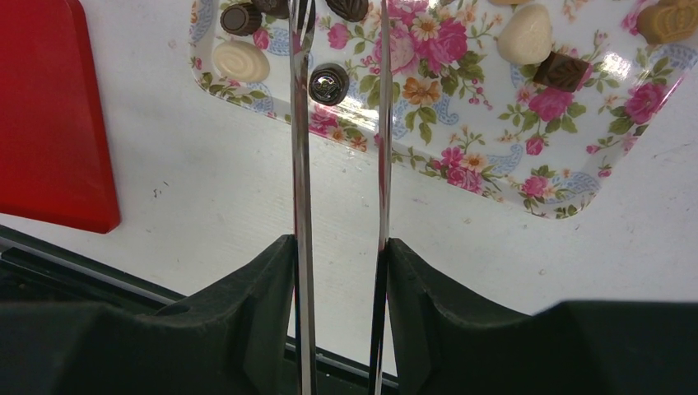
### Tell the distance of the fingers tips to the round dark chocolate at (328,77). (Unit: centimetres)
Estimated at 12.9 centimetres.

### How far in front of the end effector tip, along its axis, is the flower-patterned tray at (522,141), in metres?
Close to 0.107 metres.

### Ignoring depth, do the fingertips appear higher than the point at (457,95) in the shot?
No.

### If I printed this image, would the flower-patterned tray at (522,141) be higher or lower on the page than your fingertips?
The flower-patterned tray at (522,141) is higher in the image.

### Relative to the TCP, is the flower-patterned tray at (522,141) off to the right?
yes

